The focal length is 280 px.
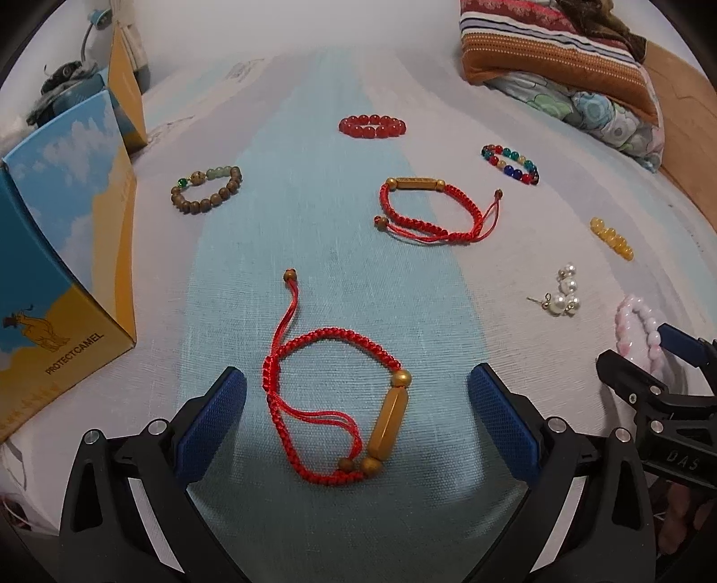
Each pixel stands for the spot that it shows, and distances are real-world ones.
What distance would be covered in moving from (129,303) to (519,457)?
191mm

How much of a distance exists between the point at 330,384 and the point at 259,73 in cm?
88.1

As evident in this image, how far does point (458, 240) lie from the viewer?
0.148 m

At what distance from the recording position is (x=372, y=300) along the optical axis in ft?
0.415

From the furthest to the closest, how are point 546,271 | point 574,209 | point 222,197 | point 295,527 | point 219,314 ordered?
1. point 574,209
2. point 222,197
3. point 546,271
4. point 219,314
5. point 295,527

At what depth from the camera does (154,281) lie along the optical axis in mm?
131

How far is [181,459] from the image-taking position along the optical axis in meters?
0.054

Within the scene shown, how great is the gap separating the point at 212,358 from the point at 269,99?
471 mm

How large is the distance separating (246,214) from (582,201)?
1.020ft

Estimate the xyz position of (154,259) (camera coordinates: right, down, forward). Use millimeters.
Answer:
(-129, -23, 141)

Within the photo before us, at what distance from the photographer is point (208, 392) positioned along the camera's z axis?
83mm

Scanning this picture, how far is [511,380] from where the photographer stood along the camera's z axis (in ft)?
0.341

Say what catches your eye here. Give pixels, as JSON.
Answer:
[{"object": "wooden headboard", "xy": [686, 103]}, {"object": "red cord bracelet", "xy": [389, 424]}, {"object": "red bead bracelet", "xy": [372, 127]}, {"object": "wooden bead bracelet", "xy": [223, 194]}]

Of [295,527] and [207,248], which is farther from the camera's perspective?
[207,248]

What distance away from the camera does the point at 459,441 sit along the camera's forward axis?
0.298 feet

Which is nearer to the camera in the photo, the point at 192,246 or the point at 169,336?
the point at 169,336

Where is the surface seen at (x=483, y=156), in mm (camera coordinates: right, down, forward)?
(127, -138, 229)

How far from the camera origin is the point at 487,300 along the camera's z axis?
0.418ft
